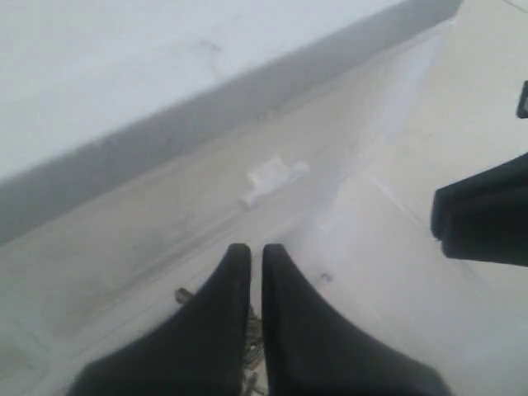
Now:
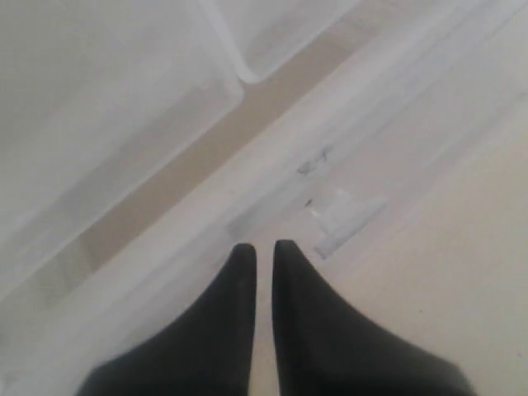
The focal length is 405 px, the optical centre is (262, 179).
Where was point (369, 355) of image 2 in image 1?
on the gripper
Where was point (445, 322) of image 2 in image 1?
out of view
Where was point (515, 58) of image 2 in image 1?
[328, 238]
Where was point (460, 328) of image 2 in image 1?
out of view
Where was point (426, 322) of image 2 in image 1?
out of view
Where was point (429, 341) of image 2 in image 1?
out of view
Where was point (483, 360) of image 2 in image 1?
out of view
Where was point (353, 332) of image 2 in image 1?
on the gripper
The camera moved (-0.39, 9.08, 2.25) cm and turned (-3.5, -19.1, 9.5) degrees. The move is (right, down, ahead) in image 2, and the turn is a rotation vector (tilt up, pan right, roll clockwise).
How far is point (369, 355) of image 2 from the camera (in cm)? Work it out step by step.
Same point in image 1: it moves with the camera, so can't triangulate
Estimated depth ~ 6.2 cm
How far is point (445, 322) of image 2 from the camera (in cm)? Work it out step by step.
Same point in image 1: out of view, so can't triangulate
Estimated depth ~ 20.4 cm
